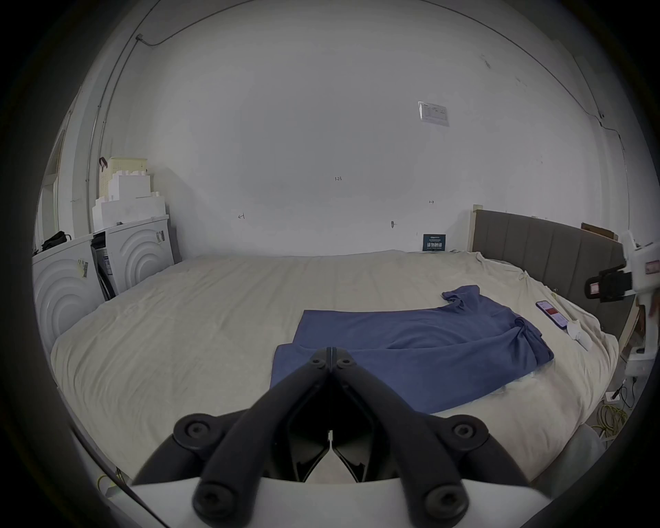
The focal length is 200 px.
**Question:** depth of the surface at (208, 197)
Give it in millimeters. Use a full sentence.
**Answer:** Relative to the camera, the surface at (208, 197) sits at a depth of 1136 mm.

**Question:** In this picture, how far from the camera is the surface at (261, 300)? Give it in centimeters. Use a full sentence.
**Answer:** Measured from the camera, the surface at (261, 300) is 60.4 cm away.

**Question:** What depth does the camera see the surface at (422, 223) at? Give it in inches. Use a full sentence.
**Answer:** Looking through the camera, the surface at (422, 223) is about 46.2 in away.

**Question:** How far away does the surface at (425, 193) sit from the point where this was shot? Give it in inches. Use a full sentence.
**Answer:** The surface at (425, 193) is at a depth of 43.9 in.

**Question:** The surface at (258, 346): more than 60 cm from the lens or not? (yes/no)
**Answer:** No

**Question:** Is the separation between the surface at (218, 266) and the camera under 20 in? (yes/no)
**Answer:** No

